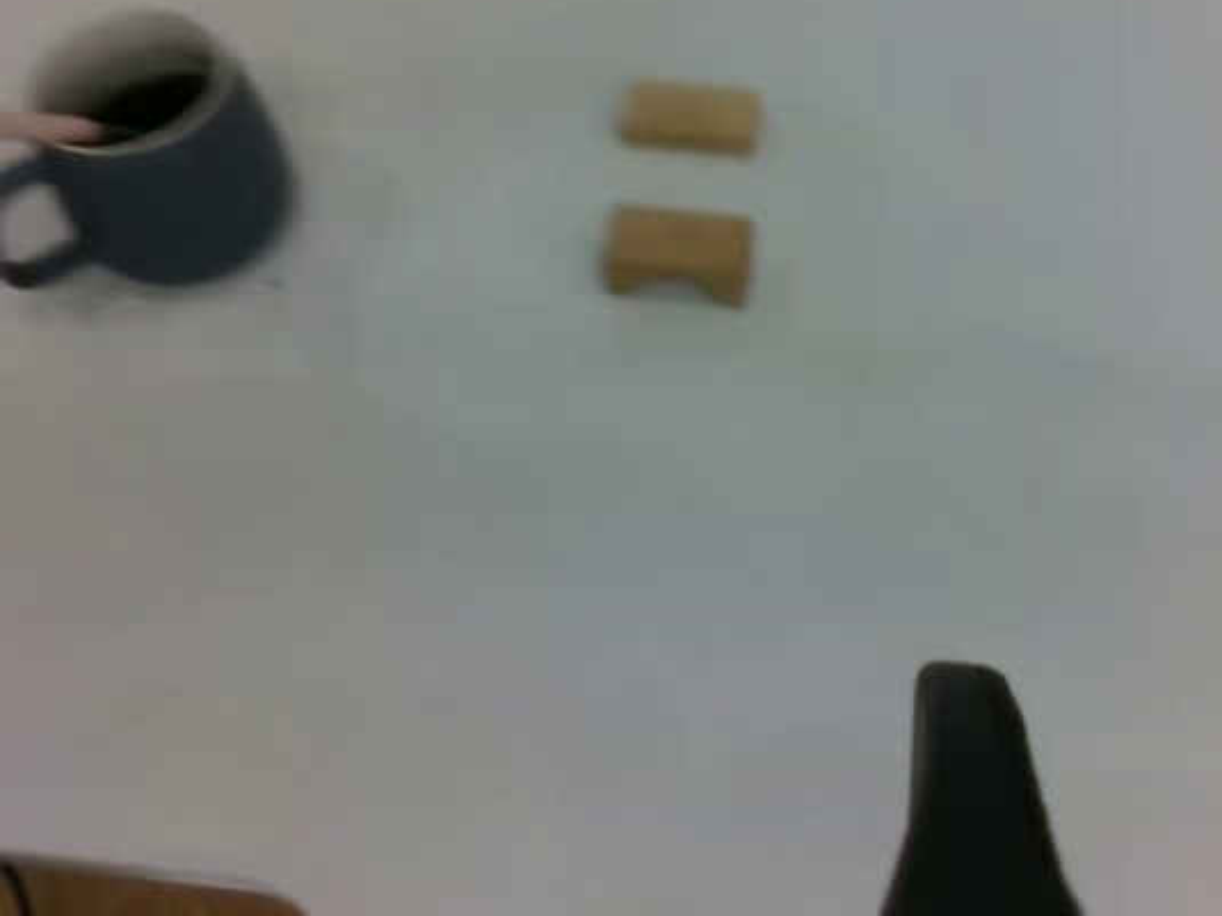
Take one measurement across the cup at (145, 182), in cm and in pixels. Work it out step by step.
Actual size ~ 11.2 cm
Endpoints: (143, 12), (147, 284)
Size in pixels = sqrt((147 - 143)**2 + (284 - 12)**2) = 272 px
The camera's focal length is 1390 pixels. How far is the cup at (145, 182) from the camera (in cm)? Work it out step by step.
Distance = focal length * actual size / size in pixels = 1390 * 11.2 / 272 = 57.2 cm
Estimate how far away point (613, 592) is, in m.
0.519
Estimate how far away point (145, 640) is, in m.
0.504
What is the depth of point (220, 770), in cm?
48.0
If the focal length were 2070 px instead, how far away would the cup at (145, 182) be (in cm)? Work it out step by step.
Distance = focal length * actual size / size in pixels = 2070 * 11.2 / 272 = 85.2 cm
